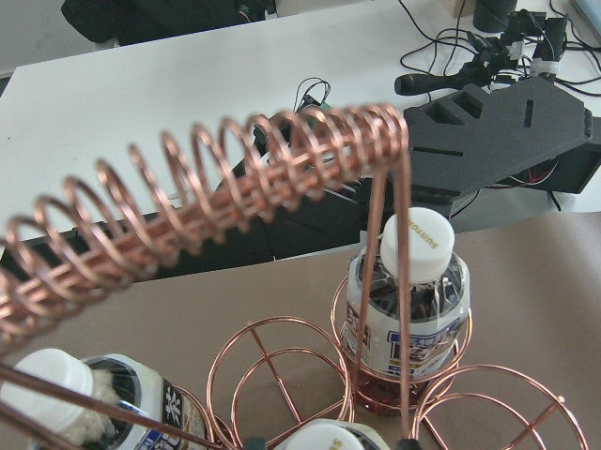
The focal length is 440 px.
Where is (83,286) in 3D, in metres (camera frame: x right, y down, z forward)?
(-0.037, 0.010, 0.075)

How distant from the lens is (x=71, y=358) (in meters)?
0.184

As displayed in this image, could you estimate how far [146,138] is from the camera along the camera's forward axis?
29.76 inches

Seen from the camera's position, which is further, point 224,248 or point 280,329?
point 224,248

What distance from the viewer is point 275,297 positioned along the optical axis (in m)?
0.423

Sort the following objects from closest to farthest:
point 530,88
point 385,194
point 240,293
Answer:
point 240,293 → point 385,194 → point 530,88

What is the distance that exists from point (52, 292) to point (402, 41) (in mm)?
865

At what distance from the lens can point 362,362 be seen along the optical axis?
263 mm

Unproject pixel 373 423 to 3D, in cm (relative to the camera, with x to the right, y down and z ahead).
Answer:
(5.7, 15.4, 34.3)

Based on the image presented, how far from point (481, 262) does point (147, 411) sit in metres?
0.331

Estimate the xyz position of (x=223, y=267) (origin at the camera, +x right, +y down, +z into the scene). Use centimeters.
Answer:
(-9.0, 4.7, 50.9)

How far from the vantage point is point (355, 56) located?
81.6cm

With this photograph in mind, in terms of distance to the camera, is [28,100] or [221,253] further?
[28,100]

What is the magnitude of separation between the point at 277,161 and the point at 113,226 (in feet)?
0.116

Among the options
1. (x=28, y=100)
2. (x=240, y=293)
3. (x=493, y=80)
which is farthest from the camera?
(x=28, y=100)

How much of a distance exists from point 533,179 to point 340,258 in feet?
0.946

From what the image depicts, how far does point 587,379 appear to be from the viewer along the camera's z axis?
13.62 inches

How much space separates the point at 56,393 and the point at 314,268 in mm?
338

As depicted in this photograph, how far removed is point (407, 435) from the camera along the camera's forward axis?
246 millimetres

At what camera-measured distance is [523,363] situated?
359 millimetres

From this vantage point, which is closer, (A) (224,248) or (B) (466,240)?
(B) (466,240)

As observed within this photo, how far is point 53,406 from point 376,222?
5.43 inches

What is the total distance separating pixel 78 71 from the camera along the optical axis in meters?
0.912
